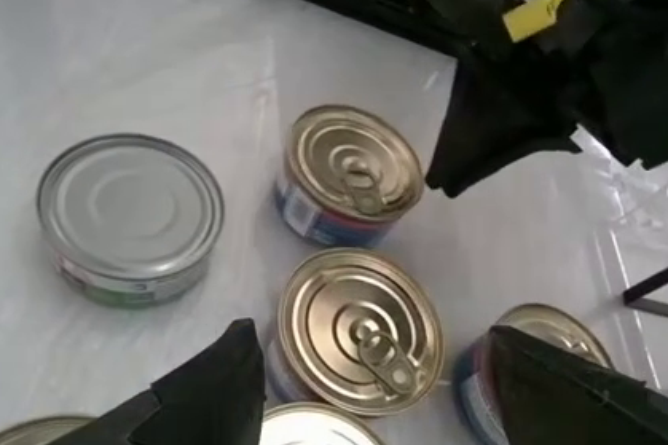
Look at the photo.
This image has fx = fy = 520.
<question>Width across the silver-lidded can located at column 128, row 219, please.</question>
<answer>About 0.082m</answer>
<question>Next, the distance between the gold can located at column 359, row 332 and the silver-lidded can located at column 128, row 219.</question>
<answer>About 0.124m</answer>
